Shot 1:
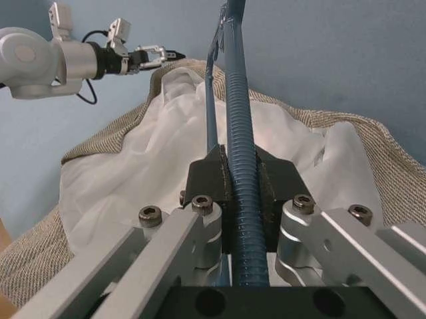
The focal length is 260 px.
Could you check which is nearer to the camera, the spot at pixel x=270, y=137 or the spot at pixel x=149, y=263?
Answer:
spot at pixel x=149, y=263
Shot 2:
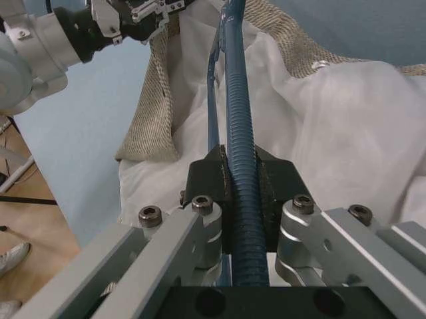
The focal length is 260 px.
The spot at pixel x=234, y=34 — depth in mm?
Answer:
204
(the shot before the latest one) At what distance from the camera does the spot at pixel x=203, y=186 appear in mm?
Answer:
138
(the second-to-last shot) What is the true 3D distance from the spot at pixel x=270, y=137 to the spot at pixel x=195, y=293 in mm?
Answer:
254
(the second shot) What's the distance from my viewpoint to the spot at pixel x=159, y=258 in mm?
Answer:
69
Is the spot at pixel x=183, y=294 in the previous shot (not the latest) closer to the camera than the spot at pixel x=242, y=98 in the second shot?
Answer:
yes
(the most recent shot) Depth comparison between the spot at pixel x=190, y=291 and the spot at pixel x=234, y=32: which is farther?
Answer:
spot at pixel x=234, y=32
